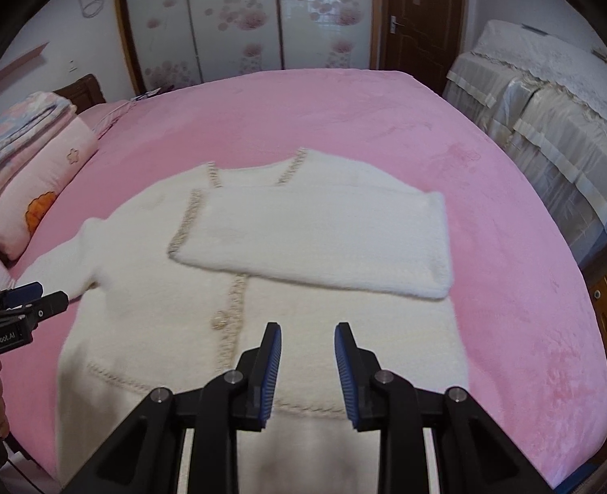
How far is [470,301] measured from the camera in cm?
25.0

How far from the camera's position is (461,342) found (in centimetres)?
21.9

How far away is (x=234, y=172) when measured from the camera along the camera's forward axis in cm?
43.1

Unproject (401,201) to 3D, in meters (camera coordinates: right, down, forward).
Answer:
(0.146, -0.069, 0.347)

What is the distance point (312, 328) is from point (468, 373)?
181mm

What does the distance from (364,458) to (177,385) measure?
19.8 cm

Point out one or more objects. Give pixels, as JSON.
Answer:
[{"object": "covered sofa", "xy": [549, 120]}, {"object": "brown door", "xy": [416, 27]}]

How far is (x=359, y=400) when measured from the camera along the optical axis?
0.07 meters

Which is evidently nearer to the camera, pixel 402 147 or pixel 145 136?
pixel 402 147

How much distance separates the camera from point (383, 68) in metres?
1.85

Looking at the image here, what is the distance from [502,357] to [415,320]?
0.429 feet

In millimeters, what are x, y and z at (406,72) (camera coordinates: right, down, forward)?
(1054, -1858, 1971)

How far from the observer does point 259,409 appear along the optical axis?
6.5cm

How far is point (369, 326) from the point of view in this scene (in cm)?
24.1

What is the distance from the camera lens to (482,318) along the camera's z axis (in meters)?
0.23

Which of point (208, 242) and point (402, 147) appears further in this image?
point (402, 147)

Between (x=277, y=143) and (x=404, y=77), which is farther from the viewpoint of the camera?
(x=404, y=77)

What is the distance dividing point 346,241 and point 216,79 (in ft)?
6.90
